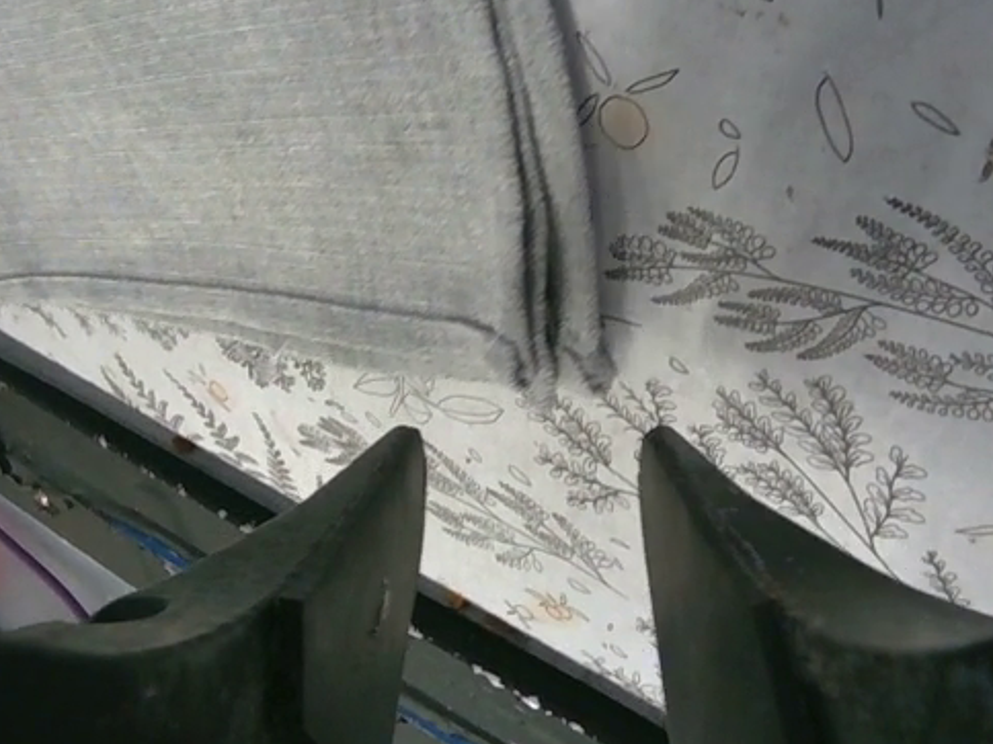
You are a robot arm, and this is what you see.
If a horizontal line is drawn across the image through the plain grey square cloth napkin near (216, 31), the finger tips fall below it.
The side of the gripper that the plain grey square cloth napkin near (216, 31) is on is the left.
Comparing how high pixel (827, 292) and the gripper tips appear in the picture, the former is higher.
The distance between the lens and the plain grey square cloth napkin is 188 mm.
